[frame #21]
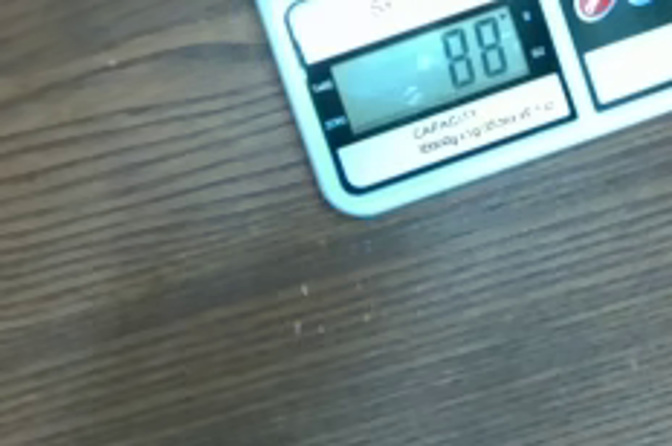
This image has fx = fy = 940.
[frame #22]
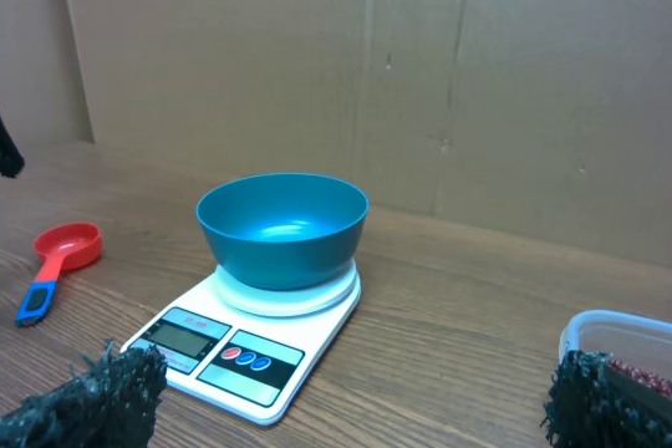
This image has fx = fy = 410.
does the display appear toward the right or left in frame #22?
left
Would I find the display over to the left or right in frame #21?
right
